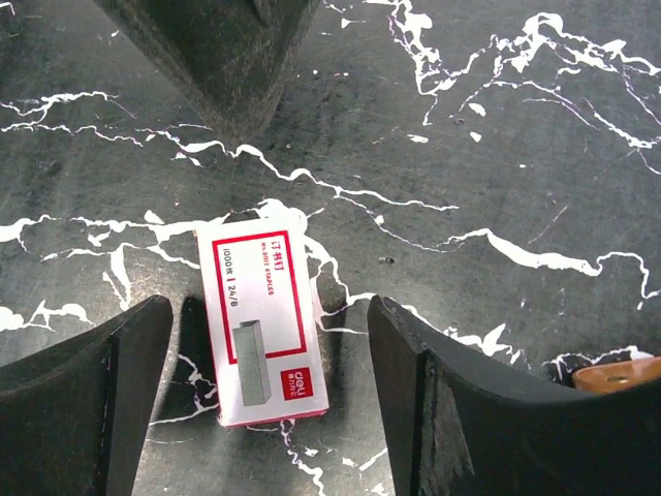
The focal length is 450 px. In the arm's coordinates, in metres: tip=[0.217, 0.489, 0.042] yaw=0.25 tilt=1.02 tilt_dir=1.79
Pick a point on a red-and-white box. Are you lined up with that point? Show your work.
Red-and-white box: at (251, 250)
Where the gripper would land if lowered straight down: (266, 306)
Gap right in the image: about -0.005 m
Gap up in the image: about 0.019 m
Image right, in the arm's axes = (cos(yaw), sin(yaw)) = (cos(0.25), sin(0.25)) = (0.969, 0.247)
Image up, in the arm's axes = (-sin(yaw), cos(yaw)) = (-0.247, 0.969)
Move = gap right * image right + gap up * image up = -0.005 * (0.969, 0.247) + 0.019 * (-0.247, 0.969) = (-0.010, 0.017) m
Goal = tip + move = (0.217, 0.489) + (-0.010, 0.017) = (0.207, 0.506) m
Length of the move = sqrt((-0.010)^2 + 0.017^2) = 0.01972 m
Lined up (within 0.02 m)? 0.01972 < 0.02, so yes
